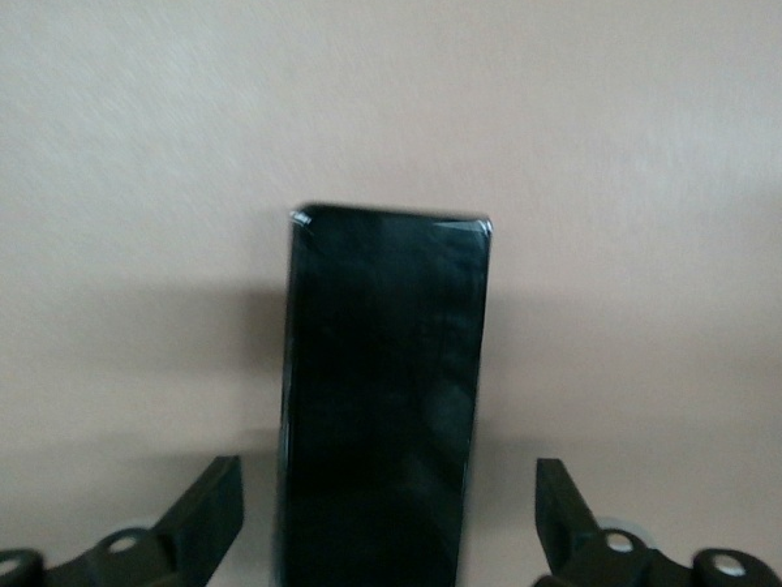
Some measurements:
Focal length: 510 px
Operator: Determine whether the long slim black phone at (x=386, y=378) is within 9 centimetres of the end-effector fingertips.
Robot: Yes
